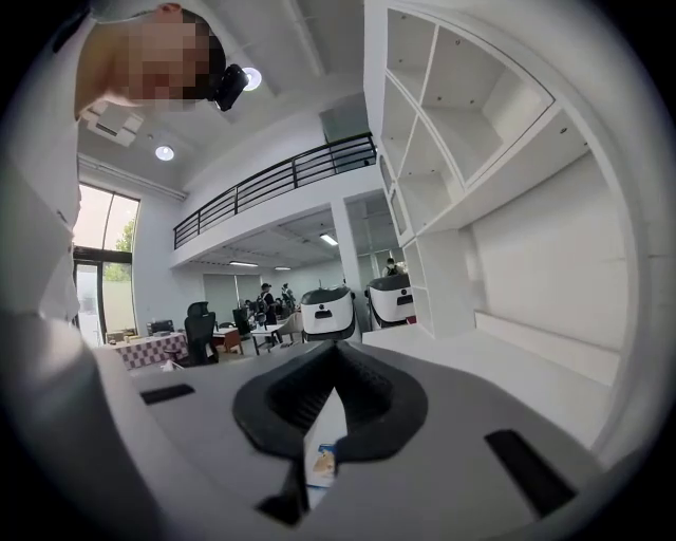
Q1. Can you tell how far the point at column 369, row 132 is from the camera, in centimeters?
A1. 234.8 cm.

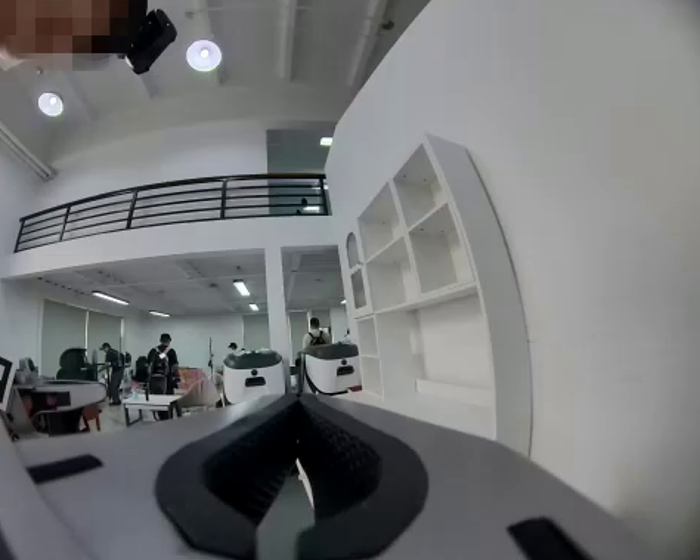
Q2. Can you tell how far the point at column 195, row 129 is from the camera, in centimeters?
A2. 283.0 cm.

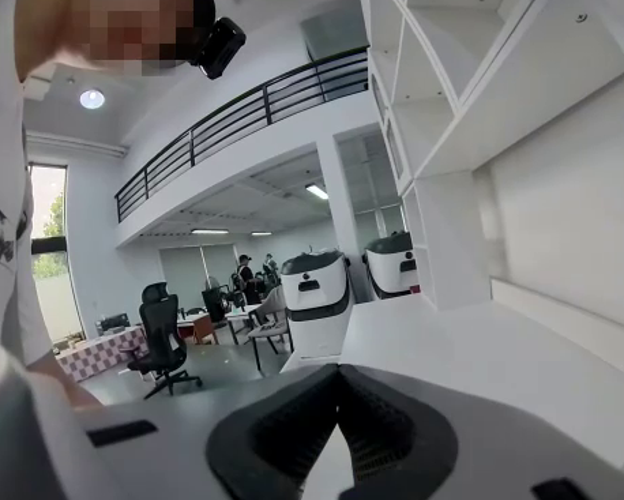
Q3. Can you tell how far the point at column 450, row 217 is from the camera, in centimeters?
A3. 62.7 cm.

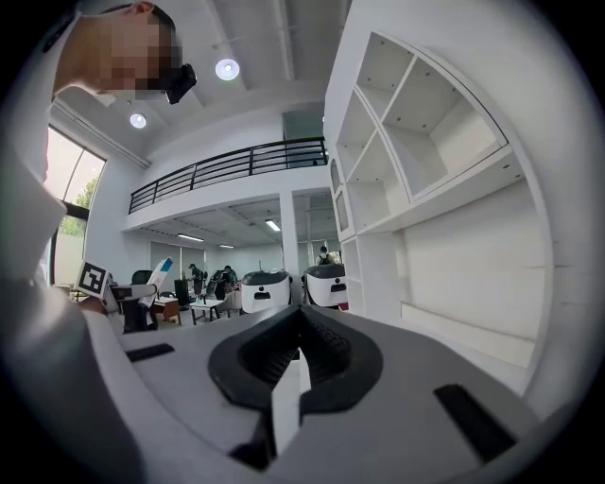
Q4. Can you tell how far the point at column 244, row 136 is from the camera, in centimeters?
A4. 285.0 cm.

